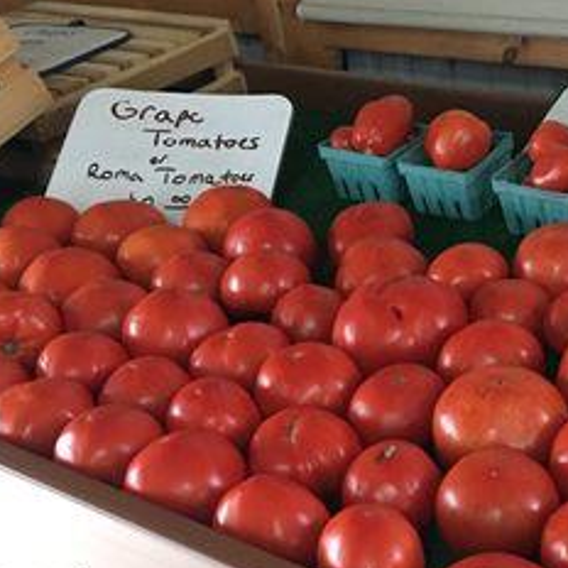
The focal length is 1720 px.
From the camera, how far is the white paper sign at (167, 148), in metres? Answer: 1.767 m
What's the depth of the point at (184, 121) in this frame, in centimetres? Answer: 178.4 cm
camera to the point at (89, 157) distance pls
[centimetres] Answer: 178.1 cm
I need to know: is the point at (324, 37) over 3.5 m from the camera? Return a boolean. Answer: False
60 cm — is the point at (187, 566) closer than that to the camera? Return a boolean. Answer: False
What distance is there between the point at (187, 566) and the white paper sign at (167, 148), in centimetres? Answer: 66.9 cm
